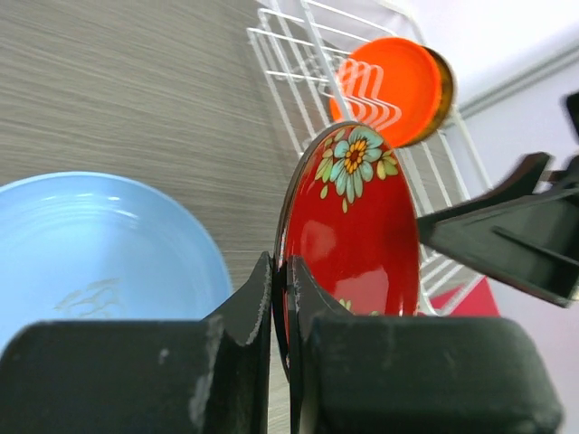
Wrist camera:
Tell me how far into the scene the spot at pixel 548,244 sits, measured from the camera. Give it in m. 0.205m
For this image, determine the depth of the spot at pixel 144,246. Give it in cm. 28.3cm
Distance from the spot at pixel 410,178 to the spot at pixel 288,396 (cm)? 43.9cm
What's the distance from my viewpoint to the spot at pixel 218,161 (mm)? 368mm
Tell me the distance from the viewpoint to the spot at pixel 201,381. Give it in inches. 1.3in
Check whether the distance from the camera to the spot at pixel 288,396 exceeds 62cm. no
